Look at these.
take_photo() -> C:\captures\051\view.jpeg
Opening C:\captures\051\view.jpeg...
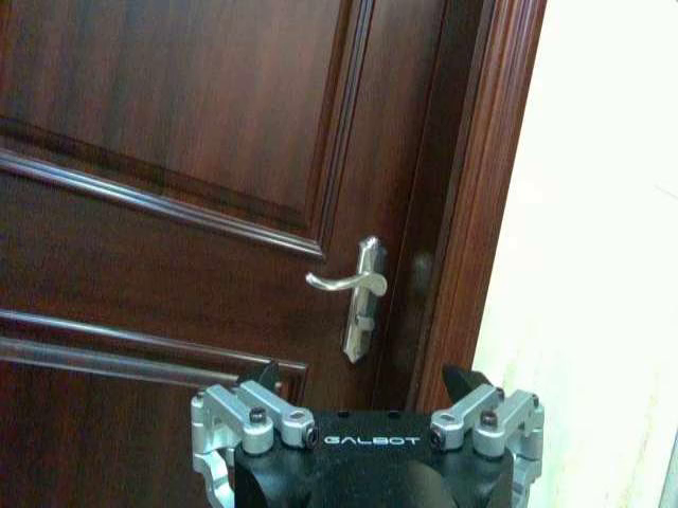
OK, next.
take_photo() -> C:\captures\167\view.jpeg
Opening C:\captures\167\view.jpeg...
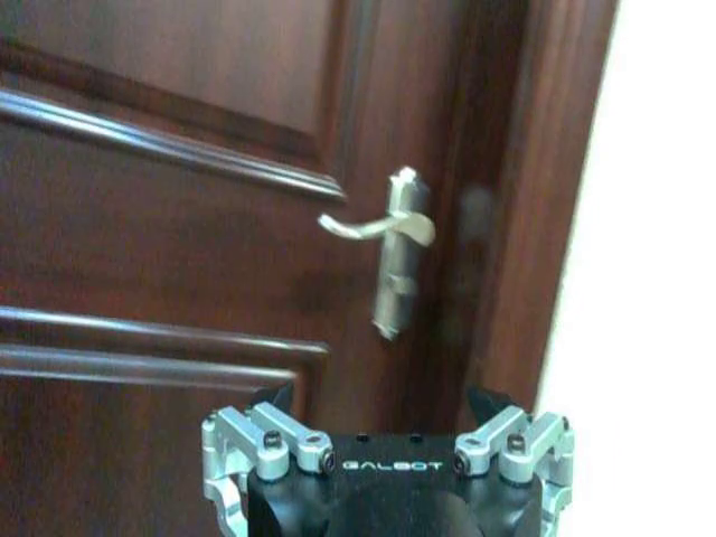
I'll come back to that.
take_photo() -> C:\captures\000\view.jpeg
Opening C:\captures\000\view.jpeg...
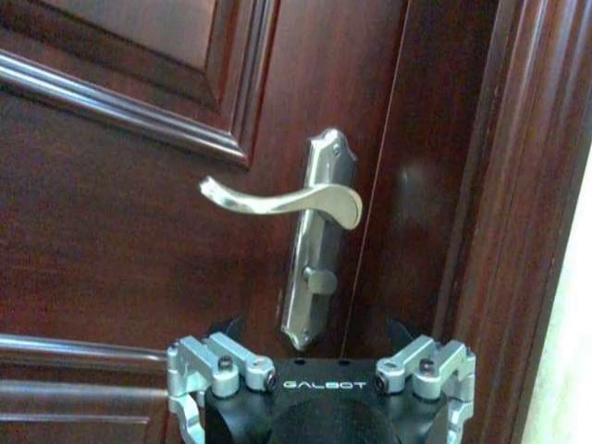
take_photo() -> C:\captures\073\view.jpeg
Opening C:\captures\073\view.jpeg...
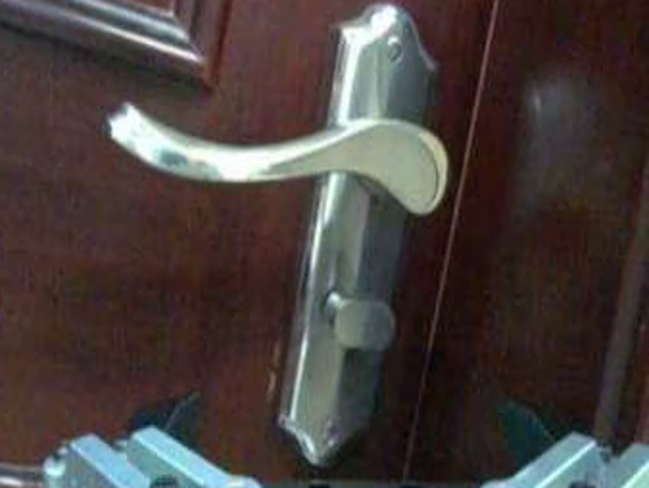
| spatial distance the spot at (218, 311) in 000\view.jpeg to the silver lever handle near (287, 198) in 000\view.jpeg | 0.104 m. |
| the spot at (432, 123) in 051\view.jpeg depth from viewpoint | 0.536 m. |
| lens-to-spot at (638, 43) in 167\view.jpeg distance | 0.386 m. |
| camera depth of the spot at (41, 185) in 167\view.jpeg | 0.336 m. |
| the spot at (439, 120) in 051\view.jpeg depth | 0.519 m. |
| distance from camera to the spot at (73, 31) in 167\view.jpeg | 0.327 m. |
